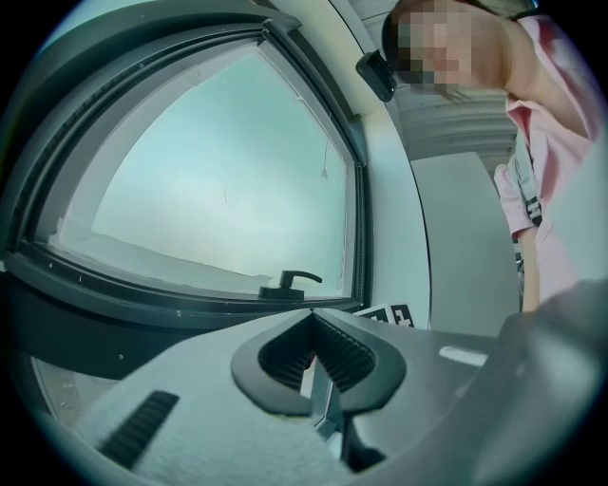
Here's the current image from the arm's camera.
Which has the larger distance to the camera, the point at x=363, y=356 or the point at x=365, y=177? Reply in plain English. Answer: Comparing the point at x=365, y=177 and the point at x=363, y=356, the more distant object is the point at x=365, y=177.
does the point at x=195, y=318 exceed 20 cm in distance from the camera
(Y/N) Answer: N
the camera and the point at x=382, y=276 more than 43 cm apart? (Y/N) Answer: Y
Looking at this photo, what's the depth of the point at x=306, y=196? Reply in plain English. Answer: In camera coordinates, the point at x=306, y=196 has a depth of 43.3 cm.
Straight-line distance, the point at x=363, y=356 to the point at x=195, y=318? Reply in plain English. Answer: Straight-line distance, the point at x=363, y=356 to the point at x=195, y=318: 15.4 cm.
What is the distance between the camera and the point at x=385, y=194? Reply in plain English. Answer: The point at x=385, y=194 is at a depth of 71.4 cm.
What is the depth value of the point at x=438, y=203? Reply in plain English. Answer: The distance between the lens and the point at x=438, y=203 is 54.6 cm.
